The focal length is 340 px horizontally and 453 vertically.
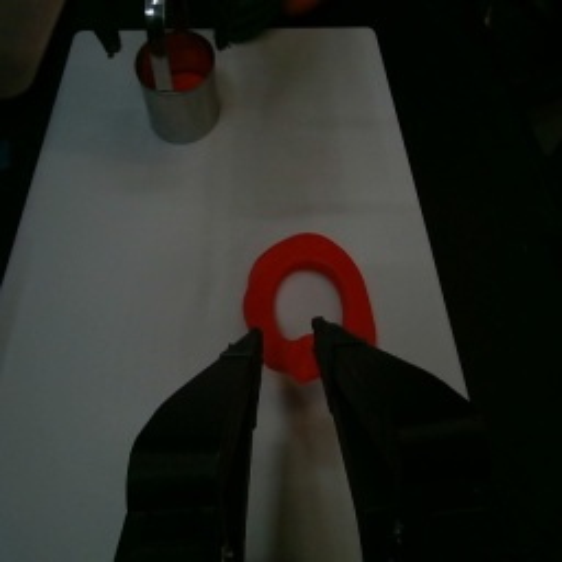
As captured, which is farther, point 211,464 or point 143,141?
point 143,141

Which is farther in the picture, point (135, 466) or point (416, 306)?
point (416, 306)

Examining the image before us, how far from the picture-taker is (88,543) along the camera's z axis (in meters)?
0.142

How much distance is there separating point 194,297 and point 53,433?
3.17 inches

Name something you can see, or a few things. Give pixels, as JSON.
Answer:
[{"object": "dough ring", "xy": [308, 282]}]

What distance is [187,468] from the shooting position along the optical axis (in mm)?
70

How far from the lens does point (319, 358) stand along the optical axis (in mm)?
138

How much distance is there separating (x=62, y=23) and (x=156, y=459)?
0.317 meters

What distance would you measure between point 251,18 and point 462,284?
0.205 metres

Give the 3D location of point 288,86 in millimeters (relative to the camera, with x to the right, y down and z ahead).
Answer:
(6, -107, 250)

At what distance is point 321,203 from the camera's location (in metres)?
0.211

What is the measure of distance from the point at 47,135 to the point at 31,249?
0.071 m

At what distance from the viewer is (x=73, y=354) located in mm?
173

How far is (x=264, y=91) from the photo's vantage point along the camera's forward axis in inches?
9.79

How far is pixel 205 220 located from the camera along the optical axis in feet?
0.674

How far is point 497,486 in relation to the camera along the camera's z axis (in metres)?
0.153

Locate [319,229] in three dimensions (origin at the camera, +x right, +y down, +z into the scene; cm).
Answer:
(2.3, -2.3, 20.4)

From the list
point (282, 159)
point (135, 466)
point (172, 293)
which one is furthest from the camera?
point (282, 159)
